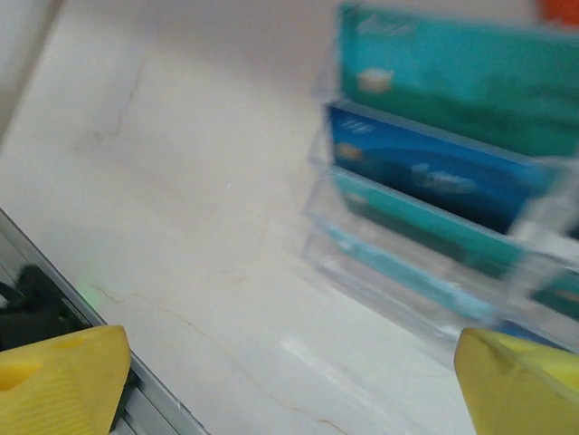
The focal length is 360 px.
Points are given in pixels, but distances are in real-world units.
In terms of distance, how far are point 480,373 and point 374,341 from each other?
13.6 centimetres

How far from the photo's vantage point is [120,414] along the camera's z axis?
11.54 inches

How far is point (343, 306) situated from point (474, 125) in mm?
137

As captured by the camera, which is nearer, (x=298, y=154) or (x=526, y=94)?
(x=526, y=94)

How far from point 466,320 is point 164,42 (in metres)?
0.350

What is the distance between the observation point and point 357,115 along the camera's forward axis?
146mm

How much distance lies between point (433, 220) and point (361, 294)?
3.31 inches

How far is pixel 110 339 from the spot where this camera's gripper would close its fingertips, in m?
0.046

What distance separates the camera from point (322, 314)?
0.761 ft

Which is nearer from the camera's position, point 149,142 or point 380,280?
point 380,280

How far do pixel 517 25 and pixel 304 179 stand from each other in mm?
156

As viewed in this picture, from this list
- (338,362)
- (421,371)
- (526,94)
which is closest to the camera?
(526,94)

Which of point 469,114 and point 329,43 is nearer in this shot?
point 469,114

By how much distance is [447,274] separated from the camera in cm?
20.2

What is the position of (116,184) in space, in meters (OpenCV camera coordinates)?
(-0.167, -0.032, 0.344)

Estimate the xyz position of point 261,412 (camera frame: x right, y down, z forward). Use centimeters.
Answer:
(-1.8, 13.3, 24.1)

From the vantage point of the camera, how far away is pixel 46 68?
0.437 meters

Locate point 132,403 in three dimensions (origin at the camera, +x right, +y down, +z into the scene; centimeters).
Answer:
(-12.9, 15.4, 29.3)

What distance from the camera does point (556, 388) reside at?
0.208ft

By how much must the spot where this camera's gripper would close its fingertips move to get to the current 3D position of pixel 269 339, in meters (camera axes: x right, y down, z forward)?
(-0.014, 0.051, 0.152)

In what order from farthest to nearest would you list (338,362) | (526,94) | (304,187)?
(304,187) > (338,362) > (526,94)

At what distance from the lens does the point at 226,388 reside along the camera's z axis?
0.839ft

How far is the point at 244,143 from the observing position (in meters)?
0.282

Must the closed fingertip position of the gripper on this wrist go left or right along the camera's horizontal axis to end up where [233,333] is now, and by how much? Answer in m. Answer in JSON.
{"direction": "left", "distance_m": 0.041}

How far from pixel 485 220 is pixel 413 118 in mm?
51

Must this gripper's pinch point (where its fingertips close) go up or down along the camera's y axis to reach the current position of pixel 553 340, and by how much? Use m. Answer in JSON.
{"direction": "down", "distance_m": 0.028}

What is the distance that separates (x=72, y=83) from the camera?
405mm
